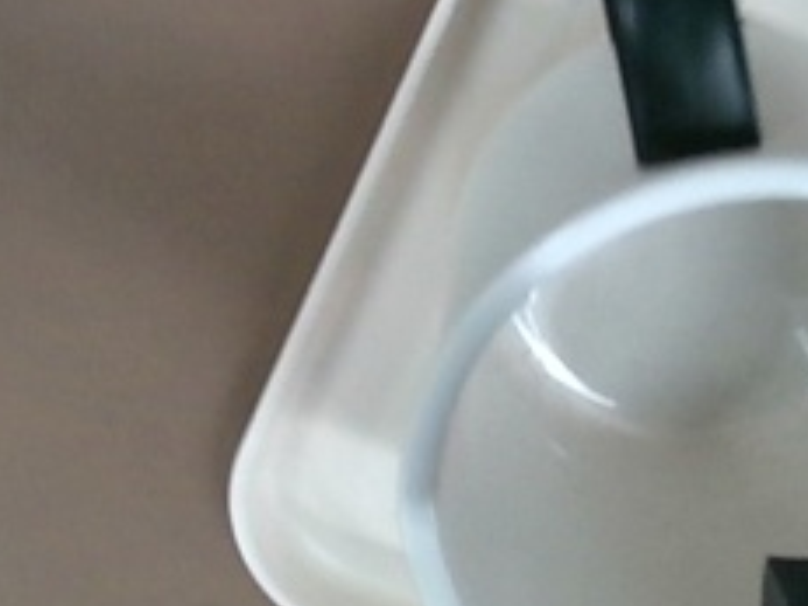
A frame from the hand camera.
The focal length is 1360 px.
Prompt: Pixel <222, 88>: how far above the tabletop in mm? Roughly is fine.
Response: 0 mm

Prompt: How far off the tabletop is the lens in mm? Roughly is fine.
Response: 237 mm

